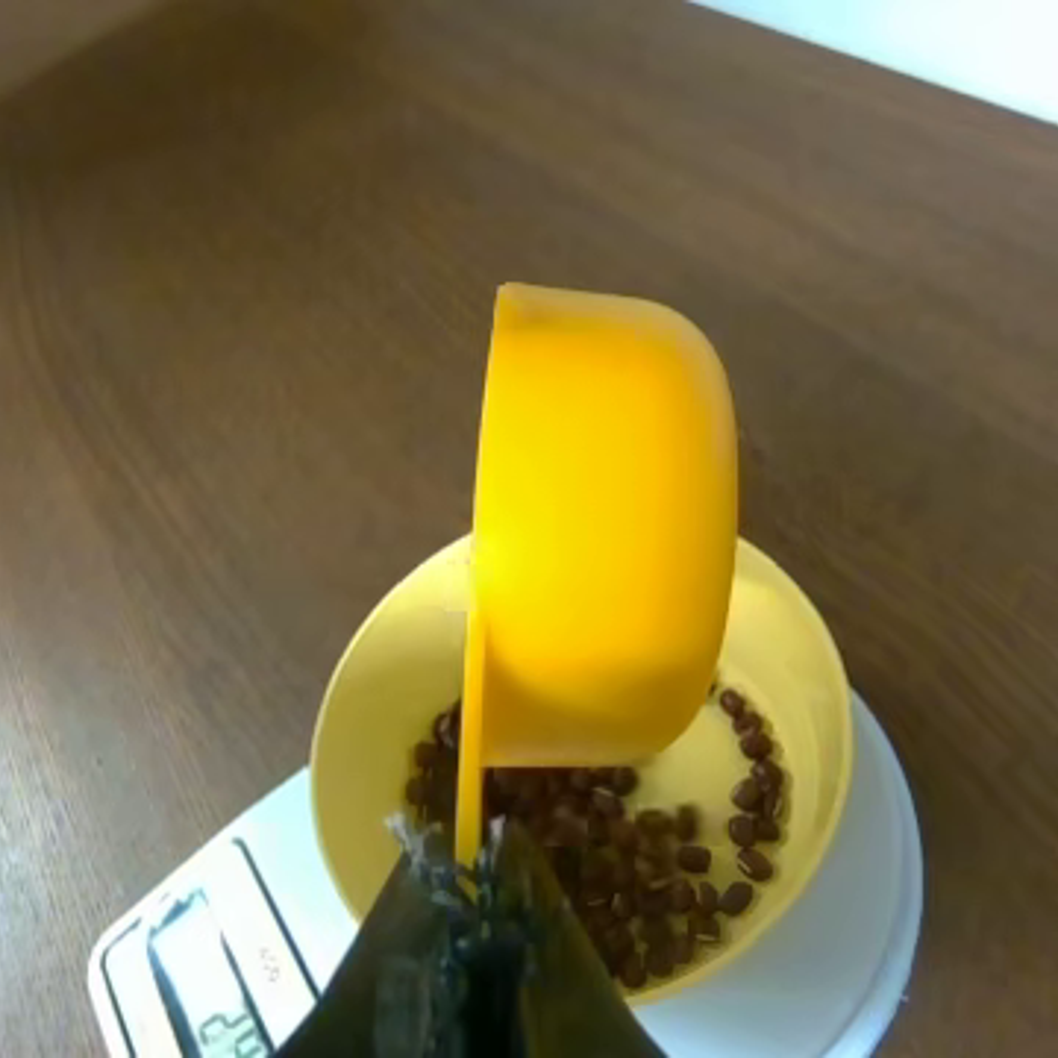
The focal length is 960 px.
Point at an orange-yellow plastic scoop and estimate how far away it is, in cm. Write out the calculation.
Location: (606, 415)
Edges: (588, 765), (621, 299)
Size in the image = √((621 − 588)² + (765 − 299)²) = 467 px
Actual size ≈ 5.5 cm
Distance from the camera = focal length × actual size ÷ size in the image = 960 × 5.5 ÷ 467 = 11.3 cm
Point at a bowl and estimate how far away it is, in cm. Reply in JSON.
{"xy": [392, 689], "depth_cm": 24.3}
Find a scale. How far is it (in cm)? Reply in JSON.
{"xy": [216, 959], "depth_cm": 26.7}
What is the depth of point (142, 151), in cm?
64.2
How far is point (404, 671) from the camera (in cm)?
24.6
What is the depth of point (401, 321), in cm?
44.8
